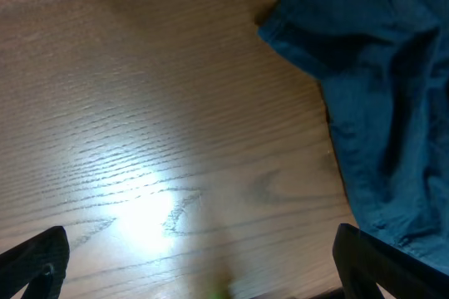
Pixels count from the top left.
To center on the navy garment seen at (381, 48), the arm must translate right.
Moving straight along its axis, the tool tip reaches the level of the navy garment after 168 mm.
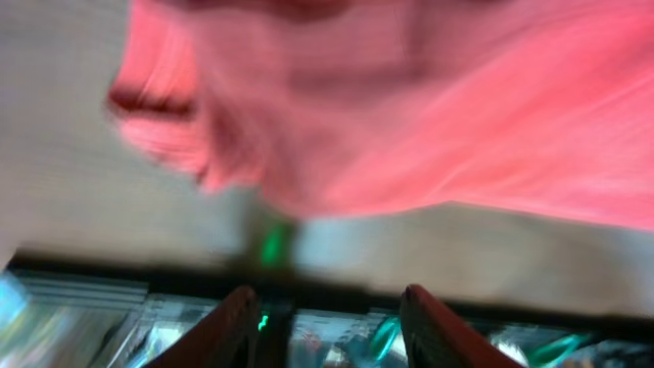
To center on the red garment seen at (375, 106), the arm must translate right.
Moving straight along its axis, the tool tip reaches the level of the red garment after 96 mm.
